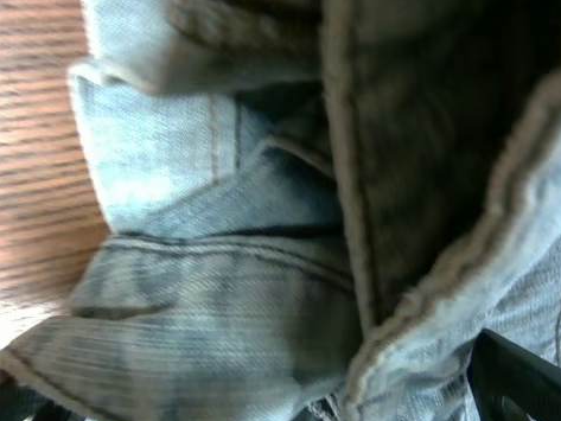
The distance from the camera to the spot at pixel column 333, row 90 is 8.0 cm.
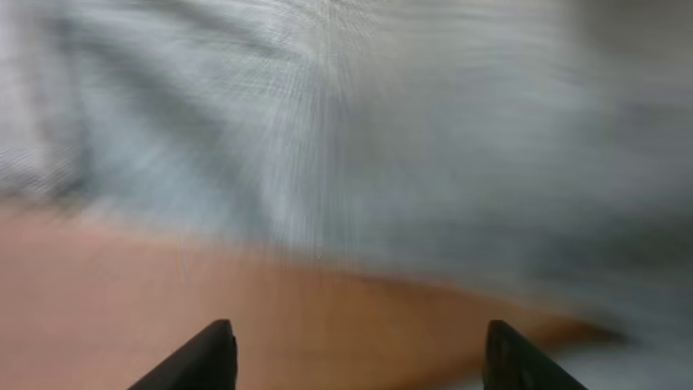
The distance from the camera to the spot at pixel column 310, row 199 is 11.6 cm.
